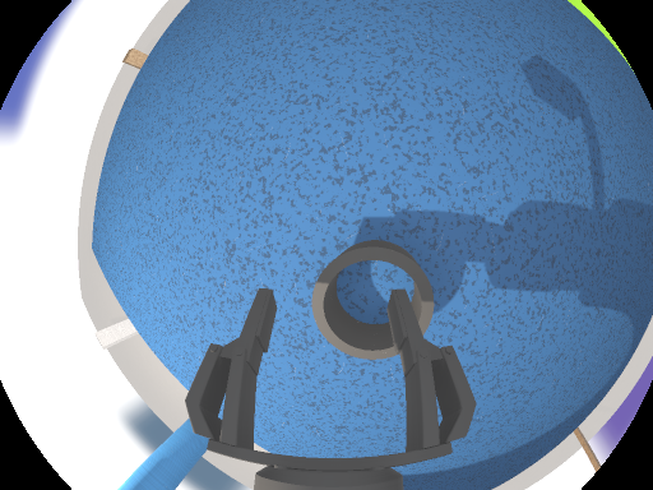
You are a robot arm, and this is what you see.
Tell me how much farther the gripper must advance to line up with the spot at (276, 280). Answer in centimetres.
Answer: 7 cm
Ignoring left-right and up-down, how far ahead of the fingers along the gripper's axis is the roll of tape near (357, 331), in centimetres?
Answer: 2 cm
How far should you strafe to line up with the spot at (144, 281), in centimetres?
Answer: left by 35 cm
